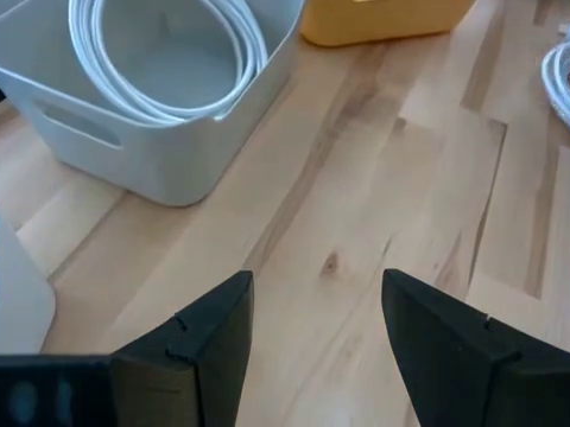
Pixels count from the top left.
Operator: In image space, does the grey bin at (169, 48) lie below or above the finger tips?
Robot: above
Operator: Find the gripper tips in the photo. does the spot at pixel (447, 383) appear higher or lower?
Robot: lower
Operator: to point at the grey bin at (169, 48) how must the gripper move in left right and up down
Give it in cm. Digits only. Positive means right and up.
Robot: -11.1, 8.1
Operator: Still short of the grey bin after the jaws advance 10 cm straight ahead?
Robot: yes
